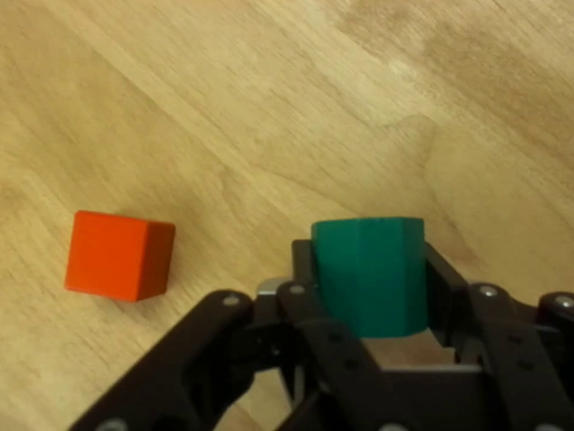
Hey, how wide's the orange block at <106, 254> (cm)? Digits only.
4

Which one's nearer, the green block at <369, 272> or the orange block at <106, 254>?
green block

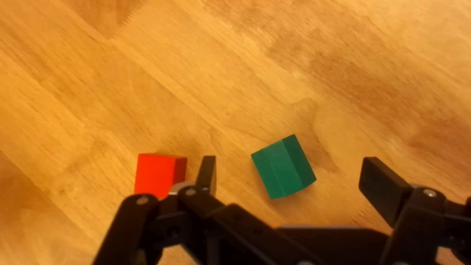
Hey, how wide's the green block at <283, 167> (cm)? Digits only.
4

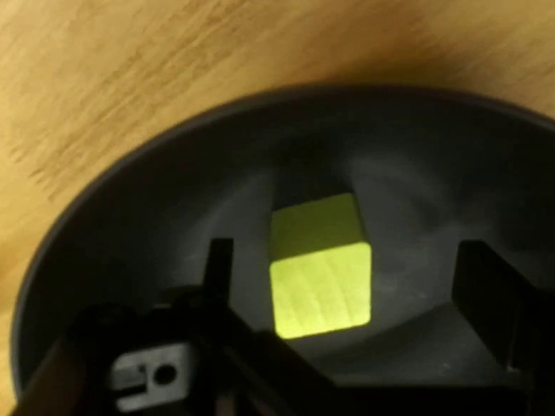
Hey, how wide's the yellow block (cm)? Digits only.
3

